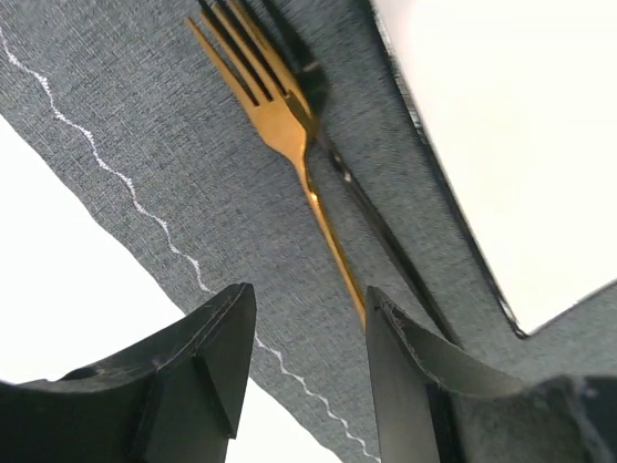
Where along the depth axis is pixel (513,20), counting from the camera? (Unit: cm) roughly 15.7 cm
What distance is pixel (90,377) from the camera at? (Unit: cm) roughly 6.9 cm
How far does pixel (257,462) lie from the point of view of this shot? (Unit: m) roughly 0.271 m
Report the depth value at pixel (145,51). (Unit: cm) roughly 15.6 cm
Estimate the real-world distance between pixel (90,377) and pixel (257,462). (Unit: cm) roughly 23.7 cm
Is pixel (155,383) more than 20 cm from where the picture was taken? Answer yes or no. no
